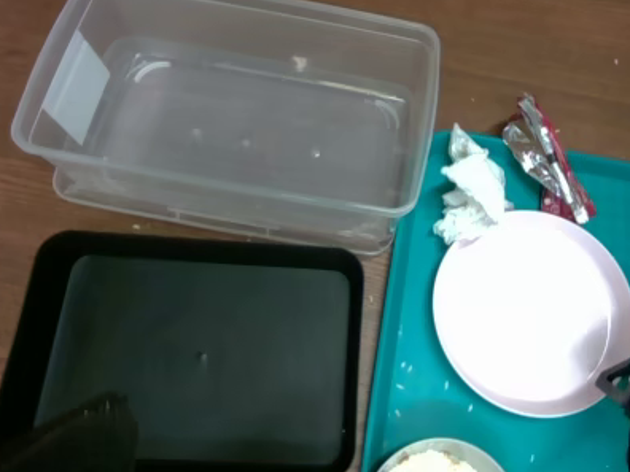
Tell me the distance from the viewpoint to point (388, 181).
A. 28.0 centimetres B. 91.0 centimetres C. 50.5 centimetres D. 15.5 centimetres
C
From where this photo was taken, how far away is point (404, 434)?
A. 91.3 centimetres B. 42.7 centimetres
B
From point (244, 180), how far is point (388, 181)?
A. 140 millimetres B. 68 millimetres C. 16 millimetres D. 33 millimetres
A
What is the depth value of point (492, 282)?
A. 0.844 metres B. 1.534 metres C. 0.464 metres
C
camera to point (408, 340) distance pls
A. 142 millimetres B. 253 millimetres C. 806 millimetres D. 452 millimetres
D
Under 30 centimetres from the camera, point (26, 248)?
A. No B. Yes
A
